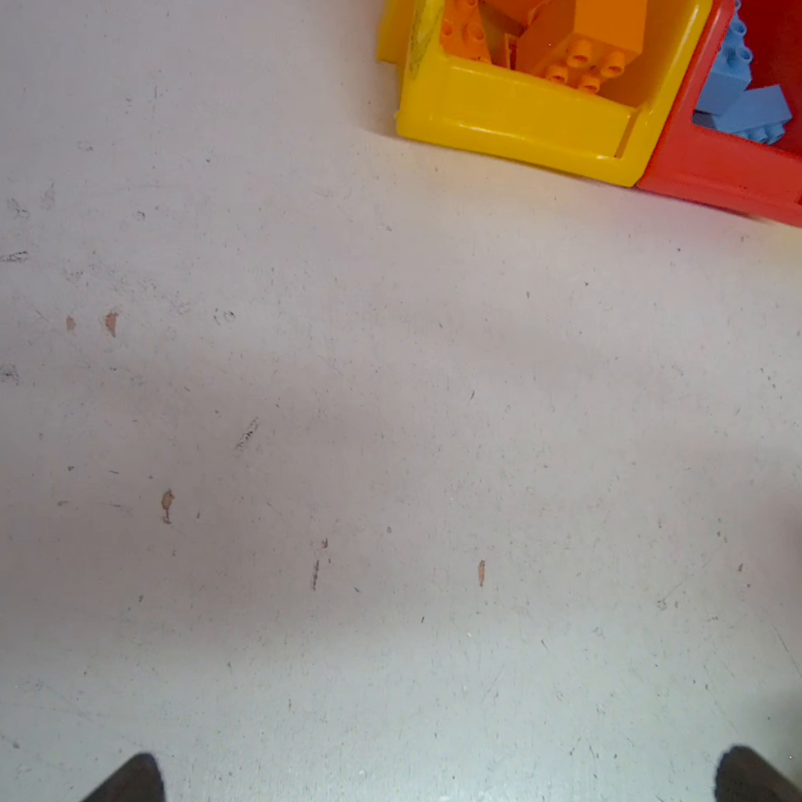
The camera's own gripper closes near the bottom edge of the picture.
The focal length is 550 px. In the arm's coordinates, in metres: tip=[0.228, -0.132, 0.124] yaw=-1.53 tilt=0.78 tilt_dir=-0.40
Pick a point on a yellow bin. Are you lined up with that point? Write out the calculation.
Yellow bin: at (484, 107)
Where the gripper would land if lowered straight down: (307, 696)
Error right in the image: about 0.055 m
Error up in the image: about 0.217 m
Image right, in the arm's axes = (cos(yaw), sin(yaw)) = (cos(-1.53), sin(-1.53)) = (0.041, -0.999)
Image up, in the arm's axes = (-sin(yaw), cos(yaw)) = (0.999, 0.041)
Move = error right * image right + error up * image up = 0.055 * (0.041, -0.999) + 0.217 * (0.999, 0.041) = (0.219, -0.046) m
Goal = tip + move = (0.228, -0.132) + (0.219, -0.046) = (0.447, -0.178) m
Distance to move = sqrt(0.219^2 + (-0.046)^2) = 0.224 m
Lined up (within 0.02 m)? 0.224 >= 0.02, so no
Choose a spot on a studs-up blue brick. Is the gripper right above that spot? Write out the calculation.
Studs-up blue brick: at (724, 77)
Where the gripper would land if lowered straight down: (307, 696)
Error right in the image: about 0.173 m
Error up in the image: about 0.258 m
Image right, in the arm's axes = (cos(yaw), sin(yaw)) = (cos(-1.53), sin(-1.53)) = (0.041, -0.999)
Image up, in the arm's axes = (-sin(yaw), cos(yaw)) = (0.999, 0.041)
Move = error right * image right + error up * image up = 0.173 * (0.041, -0.999) + 0.258 * (0.999, 0.041) = (0.265, -0.162) m
Goal = tip + move = (0.228, -0.132) + (0.265, -0.162) = (0.493, -0.294) m
Distance to move = sqrt(0.265^2 + (-0.162)^2) = 0.311 m
Lined up (within 0.02 m)? 0.311 >= 0.02, so no
